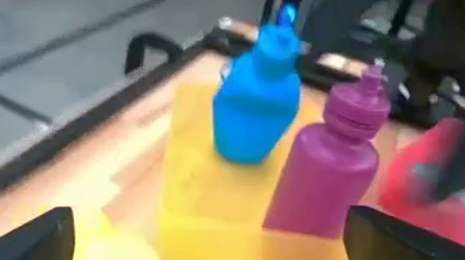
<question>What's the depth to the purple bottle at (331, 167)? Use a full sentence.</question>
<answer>By my estimate, the purple bottle at (331, 167) is 35 centimetres from the camera.</answer>
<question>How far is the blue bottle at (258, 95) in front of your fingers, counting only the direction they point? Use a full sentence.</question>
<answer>Projected onto the approach axis, the distance from the fingertips to the blue bottle at (258, 95) comes to 37 centimetres.</answer>
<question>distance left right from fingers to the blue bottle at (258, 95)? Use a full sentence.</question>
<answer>The horizontal offset in the image from the tool tip to the blue bottle at (258, 95) is 8 centimetres right.</answer>
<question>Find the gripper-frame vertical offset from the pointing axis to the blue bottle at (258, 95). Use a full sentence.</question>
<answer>The gripper's vertical error to the blue bottle at (258, 95), expressed in its own frame, is 5 centimetres down.</answer>
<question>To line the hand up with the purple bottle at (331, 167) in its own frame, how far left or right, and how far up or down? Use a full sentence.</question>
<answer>To center the purple bottle at (331, 167) on the tool axis, the gripper moves 11 centimetres right and 8 centimetres down.</answer>
